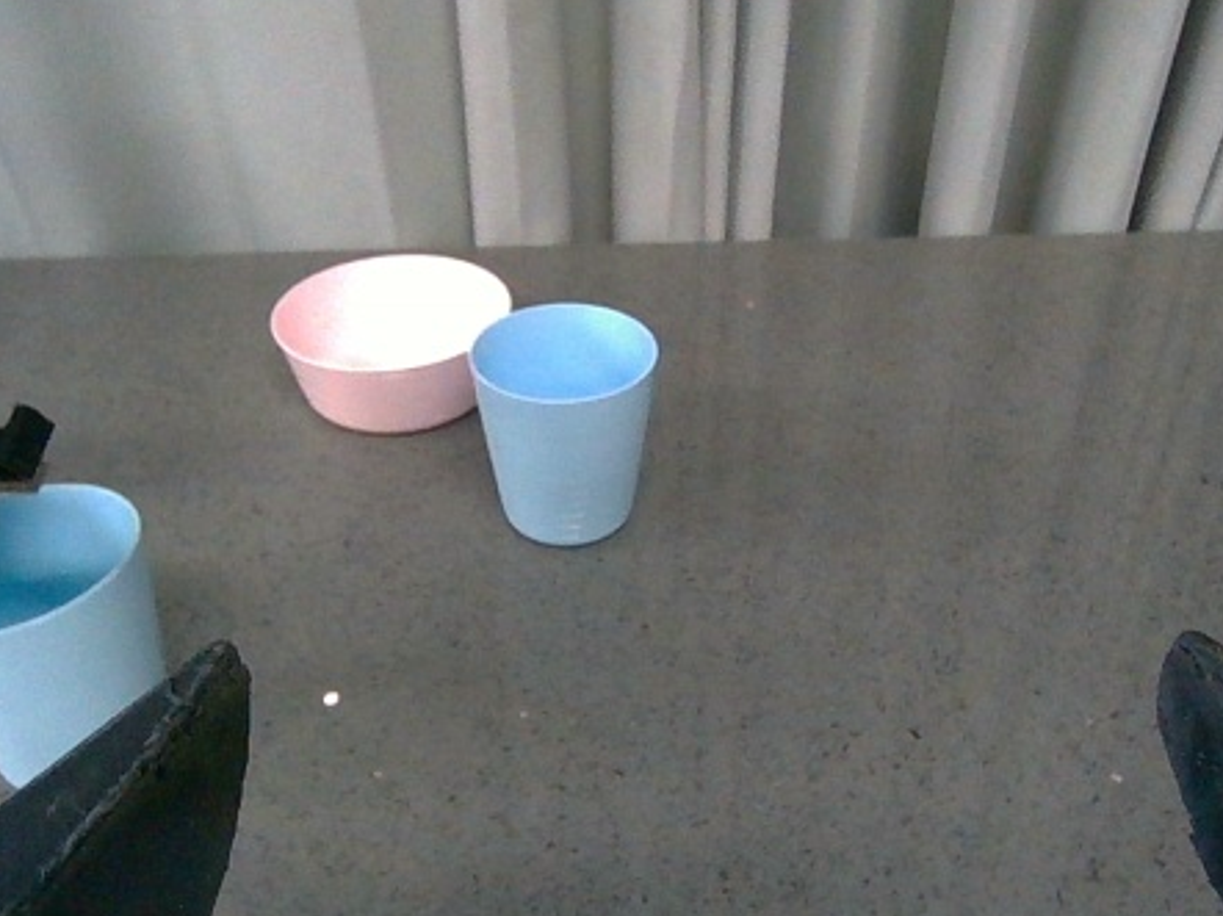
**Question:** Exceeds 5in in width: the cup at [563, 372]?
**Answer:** nope

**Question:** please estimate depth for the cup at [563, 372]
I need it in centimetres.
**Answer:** 49.0cm

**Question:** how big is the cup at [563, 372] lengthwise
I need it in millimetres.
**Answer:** 103mm

